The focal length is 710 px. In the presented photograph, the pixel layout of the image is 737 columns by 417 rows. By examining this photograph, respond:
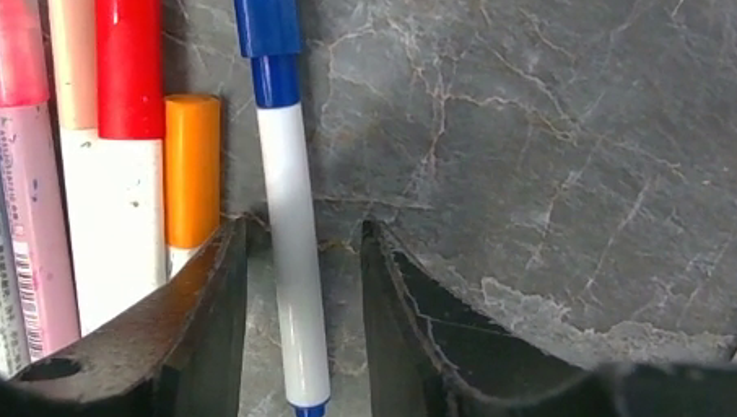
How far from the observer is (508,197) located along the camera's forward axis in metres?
0.152

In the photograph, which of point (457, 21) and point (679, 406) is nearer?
point (679, 406)

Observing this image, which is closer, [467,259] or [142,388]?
[142,388]

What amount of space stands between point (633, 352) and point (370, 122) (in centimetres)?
7.8

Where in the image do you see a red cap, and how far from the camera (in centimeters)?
[129, 48], 12.9 centimeters

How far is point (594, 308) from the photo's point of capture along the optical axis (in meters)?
0.160

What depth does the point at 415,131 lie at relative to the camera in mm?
147

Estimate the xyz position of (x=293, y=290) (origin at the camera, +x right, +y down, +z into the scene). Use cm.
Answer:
(-1.6, 1.7, 14.6)

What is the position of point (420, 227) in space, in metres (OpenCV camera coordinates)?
(0.011, 0.004, 0.154)

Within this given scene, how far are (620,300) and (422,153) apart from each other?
0.055m

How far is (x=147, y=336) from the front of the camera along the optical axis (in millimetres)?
85

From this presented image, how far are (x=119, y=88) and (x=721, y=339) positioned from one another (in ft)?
0.456

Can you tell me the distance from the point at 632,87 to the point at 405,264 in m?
0.064

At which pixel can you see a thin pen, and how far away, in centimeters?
[296, 300], 14.7 centimeters

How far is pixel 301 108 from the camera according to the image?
0.139m

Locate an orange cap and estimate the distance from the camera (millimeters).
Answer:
[192,145], 137 millimeters

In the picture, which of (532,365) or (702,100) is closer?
(532,365)

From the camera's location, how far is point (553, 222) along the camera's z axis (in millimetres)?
154

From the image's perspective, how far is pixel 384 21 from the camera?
0.140m

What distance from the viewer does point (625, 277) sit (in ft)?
0.519
